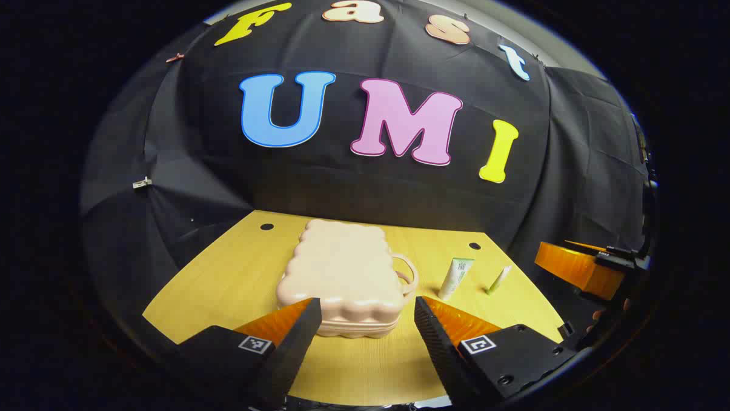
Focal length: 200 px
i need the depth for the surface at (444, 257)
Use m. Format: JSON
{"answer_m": 0.635}

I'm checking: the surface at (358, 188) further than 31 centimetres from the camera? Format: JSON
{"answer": true}

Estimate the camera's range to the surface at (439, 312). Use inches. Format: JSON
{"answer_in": 4.2}

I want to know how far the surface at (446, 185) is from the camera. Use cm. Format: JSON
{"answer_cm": 69.9}

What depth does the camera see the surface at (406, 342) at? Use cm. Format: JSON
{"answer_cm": 30.4}

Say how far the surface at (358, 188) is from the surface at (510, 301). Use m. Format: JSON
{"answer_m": 0.689}

